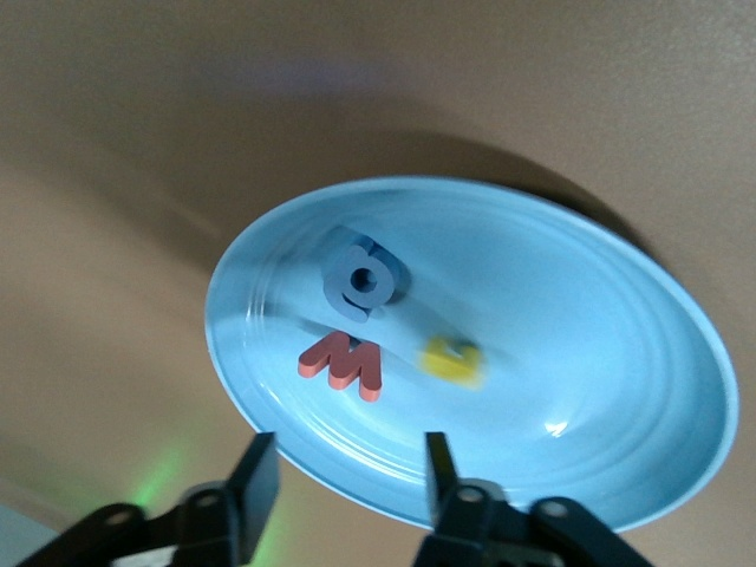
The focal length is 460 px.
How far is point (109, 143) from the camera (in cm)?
17.6
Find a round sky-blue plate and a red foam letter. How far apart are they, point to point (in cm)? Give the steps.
Round sky-blue plate: pixel (599, 398), depth ≈ 17.8 cm
Red foam letter: pixel (360, 363), depth ≈ 18.5 cm
Gap in the image plane ≈ 9.4 cm
Depth gap = 18.5 - 17.8 = 0.7 cm
Straight-line distance = √(gap in the image plane² + depth gap²) = √(9.4² + 0.7²) = 9.4 cm
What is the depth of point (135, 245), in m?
0.208
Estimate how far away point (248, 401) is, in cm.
21.9
